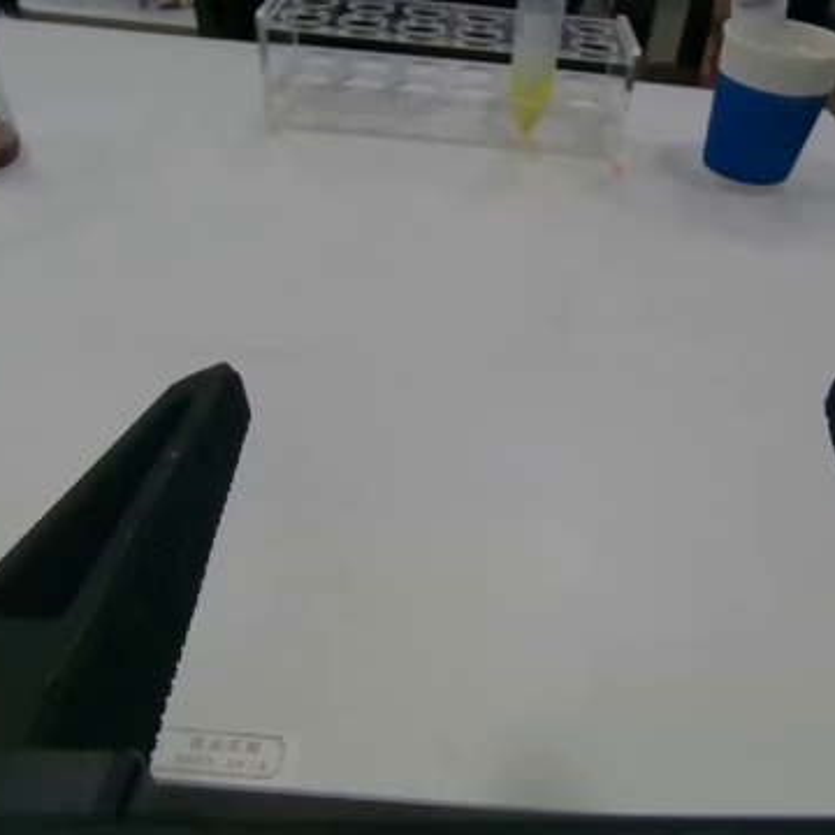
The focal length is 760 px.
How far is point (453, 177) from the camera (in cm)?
48.0
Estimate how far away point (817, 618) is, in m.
0.260
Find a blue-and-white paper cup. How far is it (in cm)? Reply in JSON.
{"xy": [782, 61], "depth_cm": 43.3}
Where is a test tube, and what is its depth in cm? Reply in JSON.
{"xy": [529, 61], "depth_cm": 48.5}
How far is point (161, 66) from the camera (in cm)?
57.2
